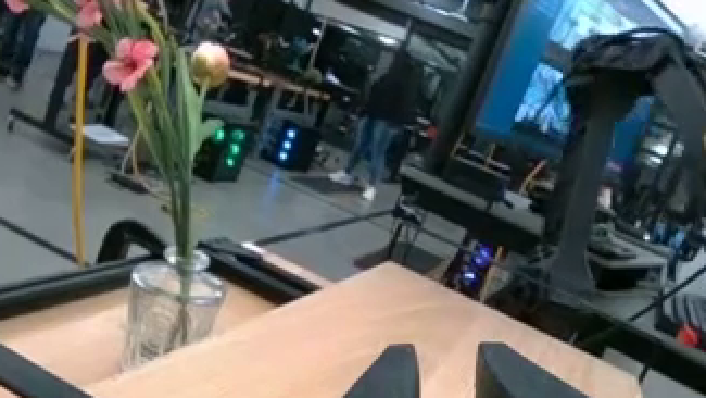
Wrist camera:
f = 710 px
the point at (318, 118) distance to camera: 509 centimetres
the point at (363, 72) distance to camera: 501 centimetres
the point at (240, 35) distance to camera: 481 centimetres
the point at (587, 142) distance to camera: 74 centimetres
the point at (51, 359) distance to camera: 50 centimetres
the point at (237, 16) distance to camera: 478 centimetres
